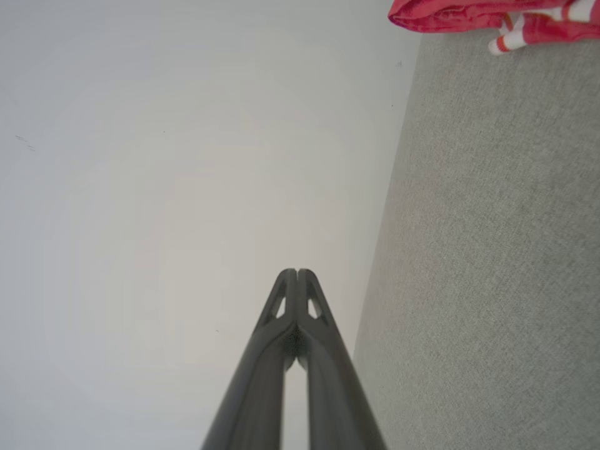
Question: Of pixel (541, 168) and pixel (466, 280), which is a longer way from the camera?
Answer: Pixel (466, 280).

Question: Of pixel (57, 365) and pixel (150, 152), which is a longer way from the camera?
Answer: Pixel (57, 365).

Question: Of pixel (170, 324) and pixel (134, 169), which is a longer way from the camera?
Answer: Pixel (170, 324).

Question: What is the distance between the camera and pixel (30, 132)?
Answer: 19.1 inches.

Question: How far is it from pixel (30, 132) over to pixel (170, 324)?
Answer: 18.1 inches.

